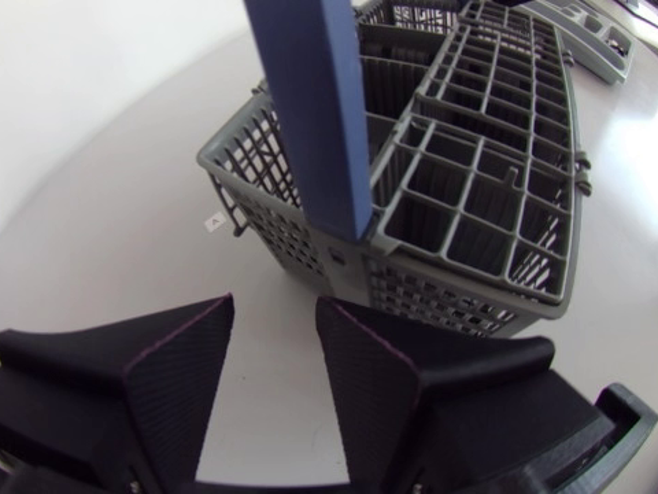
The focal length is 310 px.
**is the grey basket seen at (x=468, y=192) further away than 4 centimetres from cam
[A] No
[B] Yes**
[B] Yes

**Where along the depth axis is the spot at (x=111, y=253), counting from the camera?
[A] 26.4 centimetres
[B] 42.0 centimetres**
[A] 26.4 centimetres

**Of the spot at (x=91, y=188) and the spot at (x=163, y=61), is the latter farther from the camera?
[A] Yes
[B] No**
[A] Yes

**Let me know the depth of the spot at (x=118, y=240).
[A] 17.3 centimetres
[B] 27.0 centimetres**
[B] 27.0 centimetres

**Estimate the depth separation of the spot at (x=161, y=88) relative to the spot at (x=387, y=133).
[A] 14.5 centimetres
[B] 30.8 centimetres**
[B] 30.8 centimetres

